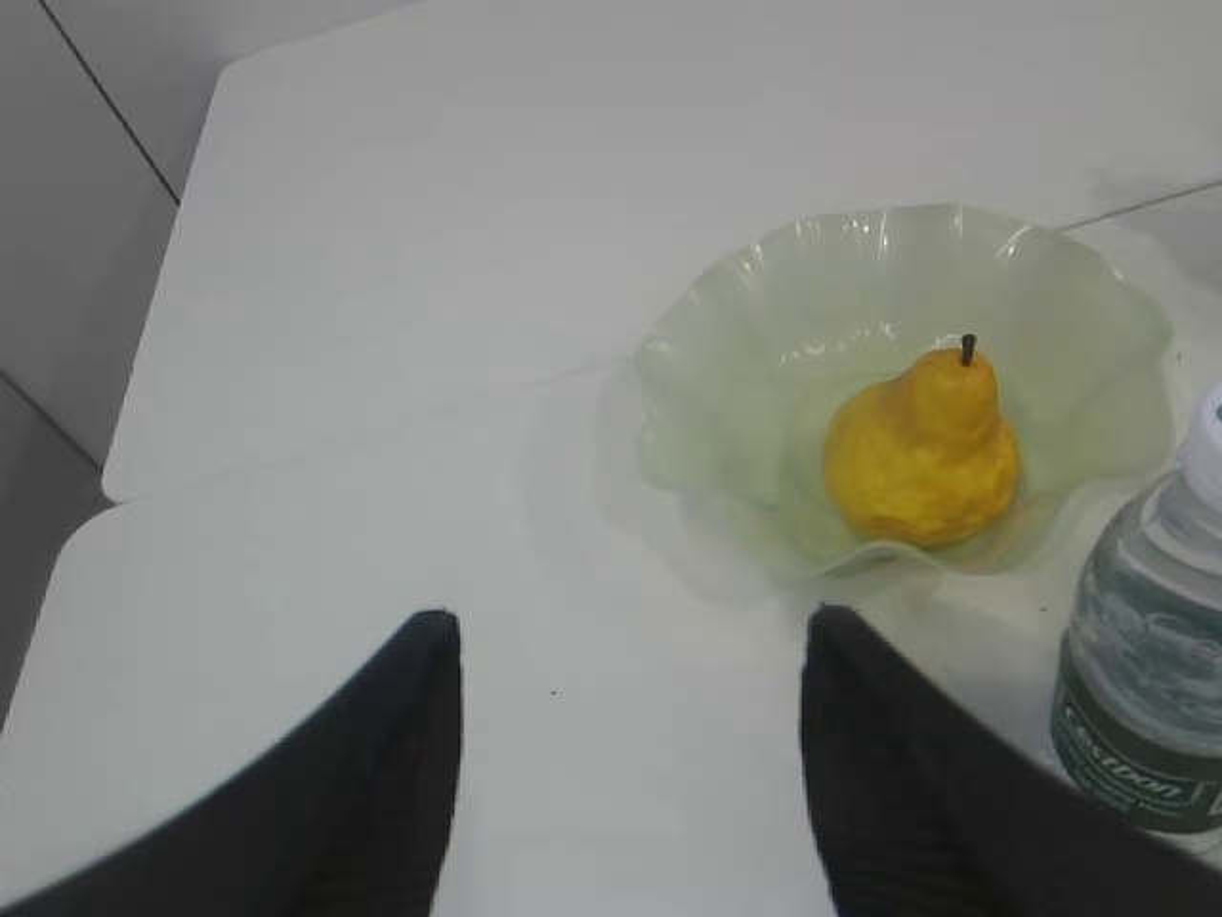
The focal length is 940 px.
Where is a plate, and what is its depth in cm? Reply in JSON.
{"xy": [726, 365], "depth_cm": 45.7}
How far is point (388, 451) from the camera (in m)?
0.51
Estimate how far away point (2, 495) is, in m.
1.12
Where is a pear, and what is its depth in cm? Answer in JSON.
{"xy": [921, 449], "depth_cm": 34.9}
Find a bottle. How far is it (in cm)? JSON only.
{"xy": [1156, 652], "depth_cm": 23.1}
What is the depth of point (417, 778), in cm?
9.7
